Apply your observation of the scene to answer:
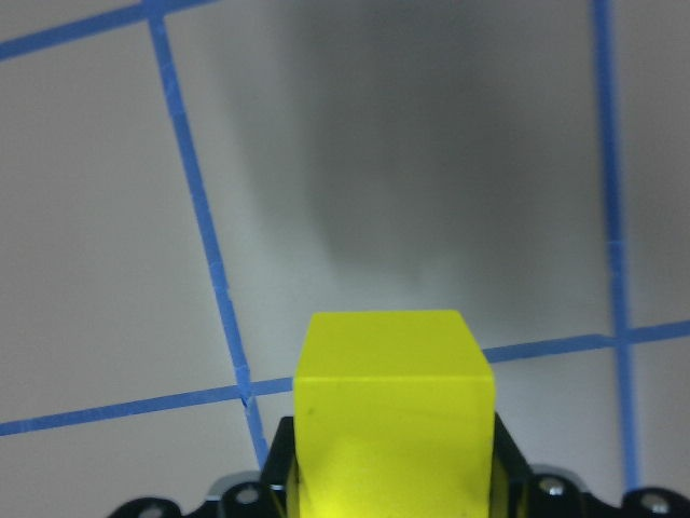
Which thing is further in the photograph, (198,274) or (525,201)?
(198,274)

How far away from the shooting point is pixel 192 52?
11.31 inches

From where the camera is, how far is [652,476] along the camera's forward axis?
0.33 meters

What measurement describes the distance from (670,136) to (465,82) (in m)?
0.12

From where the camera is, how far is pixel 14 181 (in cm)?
31.3

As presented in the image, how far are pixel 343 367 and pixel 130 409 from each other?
248 mm

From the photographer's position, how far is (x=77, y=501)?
0.37 meters

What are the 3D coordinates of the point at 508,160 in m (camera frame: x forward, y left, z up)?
(0.289, -0.089, 0.056)

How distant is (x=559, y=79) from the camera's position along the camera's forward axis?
0.28 meters

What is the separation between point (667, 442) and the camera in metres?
0.32

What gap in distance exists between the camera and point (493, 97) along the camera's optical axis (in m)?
0.28

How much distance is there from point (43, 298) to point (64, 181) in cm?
8.0

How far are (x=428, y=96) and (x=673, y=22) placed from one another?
0.445ft

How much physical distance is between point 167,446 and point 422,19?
317 millimetres

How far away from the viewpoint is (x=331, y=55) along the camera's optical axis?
28.2 cm

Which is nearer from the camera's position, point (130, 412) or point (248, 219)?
point (248, 219)

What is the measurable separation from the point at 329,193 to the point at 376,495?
18.6 cm

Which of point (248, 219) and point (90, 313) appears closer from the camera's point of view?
point (248, 219)

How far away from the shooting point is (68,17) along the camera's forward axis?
0.29m

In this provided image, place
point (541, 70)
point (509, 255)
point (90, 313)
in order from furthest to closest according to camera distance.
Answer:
point (90, 313) > point (509, 255) > point (541, 70)

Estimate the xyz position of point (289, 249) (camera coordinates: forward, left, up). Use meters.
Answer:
(0.310, 0.040, 0.005)

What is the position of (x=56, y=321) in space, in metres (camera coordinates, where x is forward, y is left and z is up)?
(0.334, 0.198, -0.042)

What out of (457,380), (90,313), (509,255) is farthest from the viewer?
(90,313)
